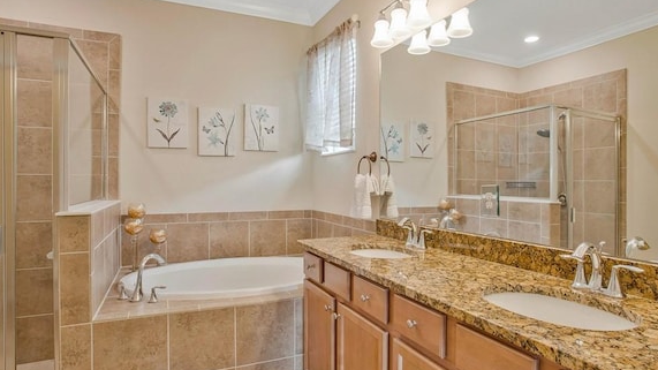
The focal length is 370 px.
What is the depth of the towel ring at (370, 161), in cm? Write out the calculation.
Edges: (376, 151), (357, 173)
True size: about 19.0 cm
Apparent size = sqrt((376 - 357)^2 + (173 - 151)^2) = 29 px
Distance = focal length * true size / apparent size = 370 * 19.0 / 29 = 242.4 cm
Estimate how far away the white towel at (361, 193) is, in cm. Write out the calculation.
Edges: (362, 173), (362, 219)
True size: about 28.7 cm
Apparent size = 219 - 173 = 46 px
Distance = focal length * true size / apparent size = 370 * 28.7 / 46 = 230.8 cm
